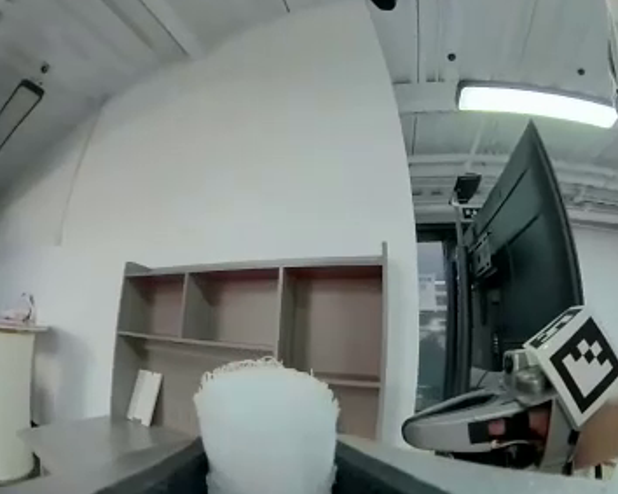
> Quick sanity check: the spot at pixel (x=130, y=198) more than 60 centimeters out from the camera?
yes
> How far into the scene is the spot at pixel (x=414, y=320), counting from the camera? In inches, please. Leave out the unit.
27.0
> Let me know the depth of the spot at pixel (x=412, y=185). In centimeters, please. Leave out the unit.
297.5
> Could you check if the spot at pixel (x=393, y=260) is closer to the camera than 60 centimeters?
no
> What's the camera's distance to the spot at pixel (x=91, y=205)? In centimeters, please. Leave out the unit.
127.5
